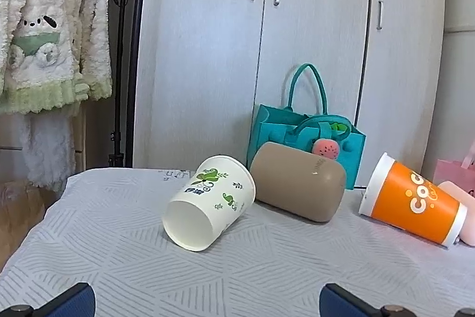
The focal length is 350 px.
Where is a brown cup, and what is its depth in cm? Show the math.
Position in the image: (299, 182)
Endpoints: (251, 164), (342, 197)
Span in the image = sqrt((342 - 251)^2 + (197 - 164)^2) = 97 px
Physical span ≈ 11.3 cm
Distance = focal length * physical span / span in the image = 350 * 11.3 / 97 = 40.8 cm
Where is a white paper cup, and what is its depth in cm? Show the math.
Position in the image: (221, 191)
Endpoints: (171, 238), (244, 166)
Span in the image = sqrt((244 - 171)^2 + (238 - 166)^2) = 103 px
Physical span ≈ 10.0 cm
Distance = focal length * physical span / span in the image = 350 * 10.0 / 103 = 34.0 cm
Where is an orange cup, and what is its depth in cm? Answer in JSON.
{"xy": [399, 197], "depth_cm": 38.2}
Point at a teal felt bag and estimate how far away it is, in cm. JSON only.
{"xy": [286, 127], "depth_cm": 82.7}
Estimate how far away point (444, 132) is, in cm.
103.4
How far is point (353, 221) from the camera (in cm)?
41.6
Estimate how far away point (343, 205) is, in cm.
46.1
